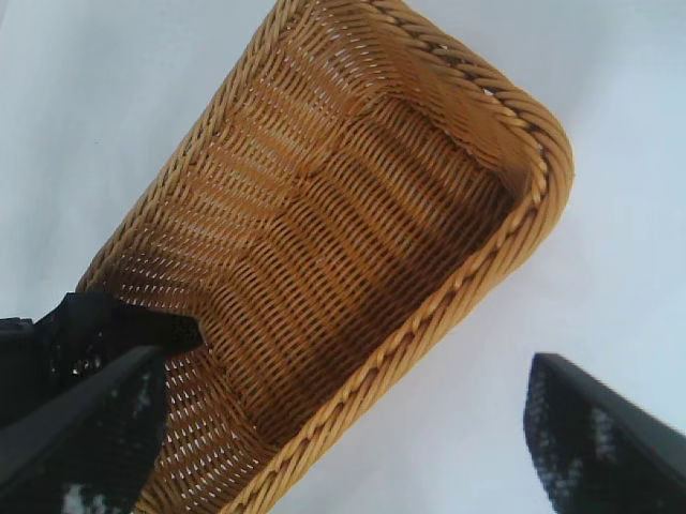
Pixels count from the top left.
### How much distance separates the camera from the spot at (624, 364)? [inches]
It's 10.2 in away.

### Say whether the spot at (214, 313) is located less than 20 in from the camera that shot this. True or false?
True.

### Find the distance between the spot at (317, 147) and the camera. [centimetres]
Roughly 35.5 cm from the viewpoint.

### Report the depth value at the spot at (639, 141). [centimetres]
Around 27.3 cm.

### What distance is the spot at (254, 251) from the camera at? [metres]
Around 0.376 m.

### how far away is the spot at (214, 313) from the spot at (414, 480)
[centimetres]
Roughly 17.4 cm.

